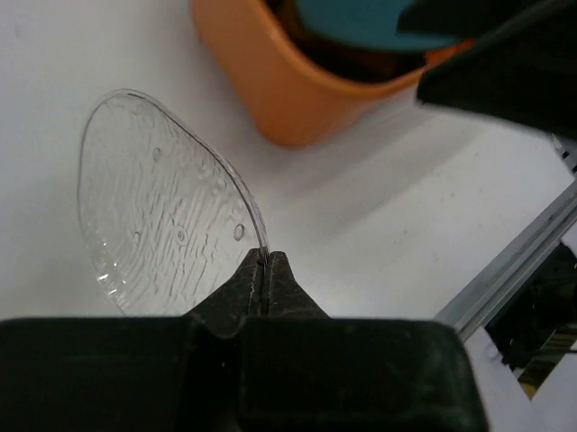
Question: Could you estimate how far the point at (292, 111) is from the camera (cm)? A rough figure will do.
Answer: I'd say 33 cm.

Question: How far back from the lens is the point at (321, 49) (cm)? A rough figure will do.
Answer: Depth: 37 cm.

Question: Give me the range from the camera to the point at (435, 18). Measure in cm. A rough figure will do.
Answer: Somewhere near 20 cm.

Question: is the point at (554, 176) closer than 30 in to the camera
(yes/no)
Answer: yes

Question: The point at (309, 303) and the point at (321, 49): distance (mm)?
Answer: 346 mm or so.

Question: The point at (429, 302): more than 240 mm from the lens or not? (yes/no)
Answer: yes

